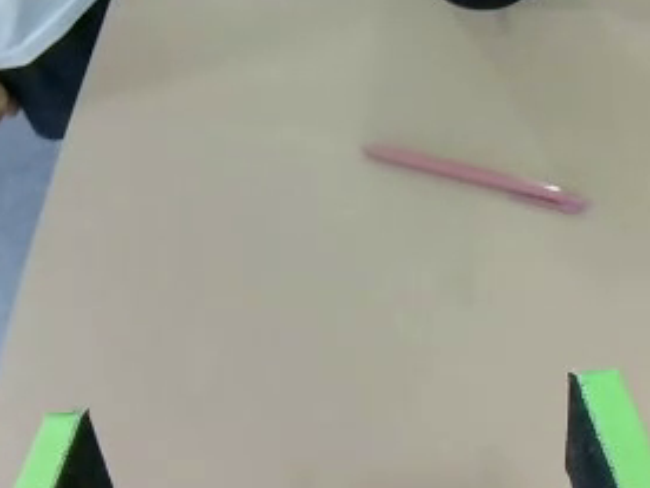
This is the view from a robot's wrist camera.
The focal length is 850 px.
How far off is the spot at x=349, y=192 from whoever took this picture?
Approximately 53.6 centimeters.
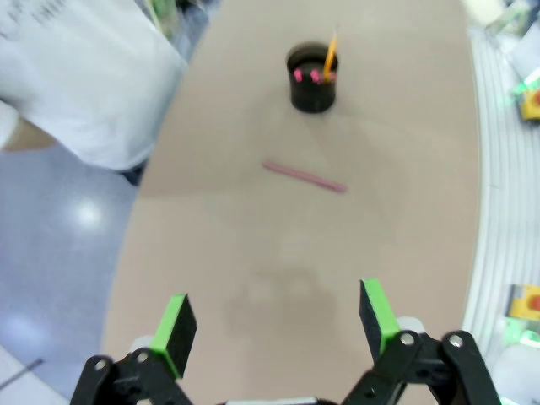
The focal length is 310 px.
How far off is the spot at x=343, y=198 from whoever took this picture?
Approximately 48.3 centimeters.
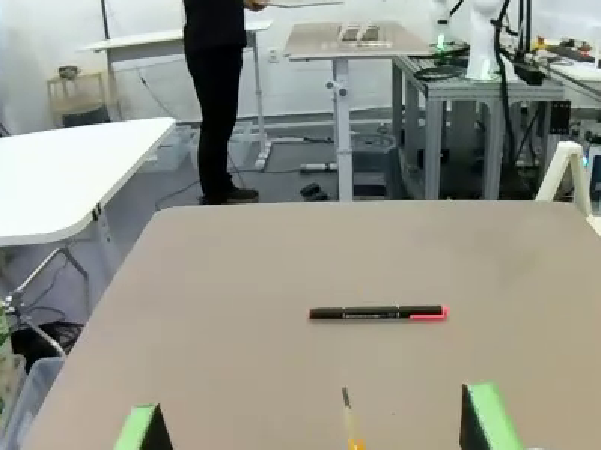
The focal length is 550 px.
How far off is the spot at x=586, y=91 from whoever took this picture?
Approximately 236.2 centimeters.
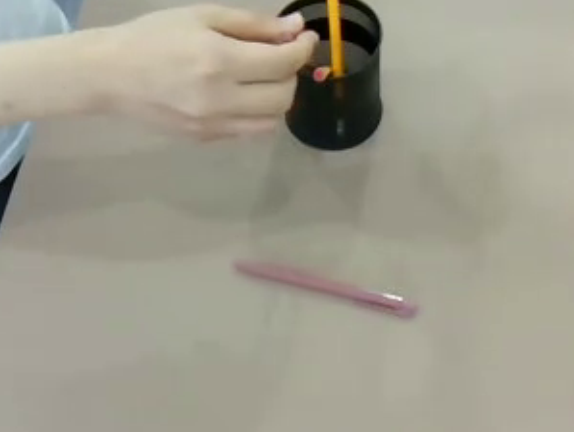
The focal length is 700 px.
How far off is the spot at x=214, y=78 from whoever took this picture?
Approximately 40.5 centimeters.
